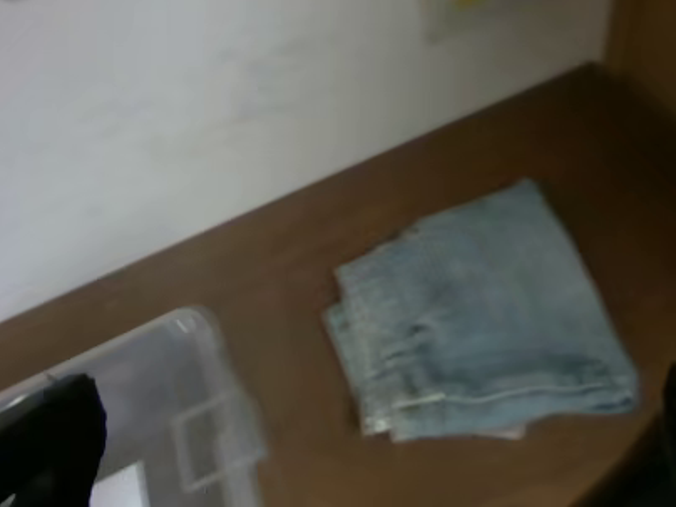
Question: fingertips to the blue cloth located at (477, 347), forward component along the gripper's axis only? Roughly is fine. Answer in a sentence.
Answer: The axial distance from the jaws to the blue cloth located at (477, 347) is 12 in.

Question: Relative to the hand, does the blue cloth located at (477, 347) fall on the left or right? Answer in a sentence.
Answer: Relative to my fingers, the blue cloth located at (477, 347) is on my right.

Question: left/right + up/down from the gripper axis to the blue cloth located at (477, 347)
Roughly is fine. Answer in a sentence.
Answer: It's 4 in right and 9 in down in the gripper's frame.

